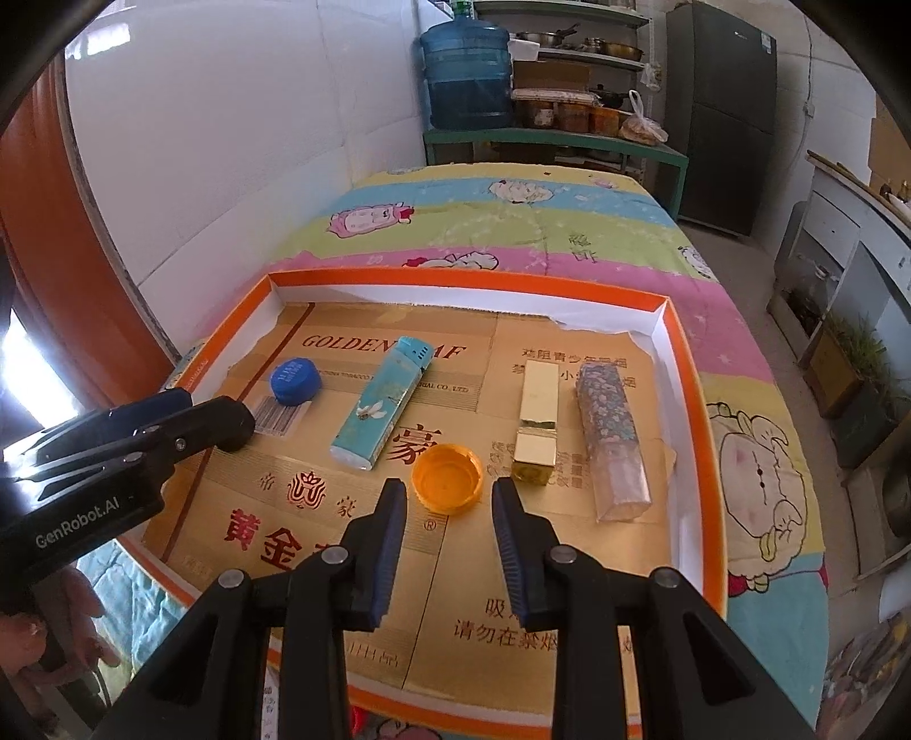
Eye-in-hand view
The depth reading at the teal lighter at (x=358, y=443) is 0.158 m.
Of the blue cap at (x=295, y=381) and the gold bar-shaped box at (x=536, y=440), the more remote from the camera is the blue cap.
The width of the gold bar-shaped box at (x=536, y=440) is 0.016 m.
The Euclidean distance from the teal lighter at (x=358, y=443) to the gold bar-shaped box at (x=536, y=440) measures 0.080 m.
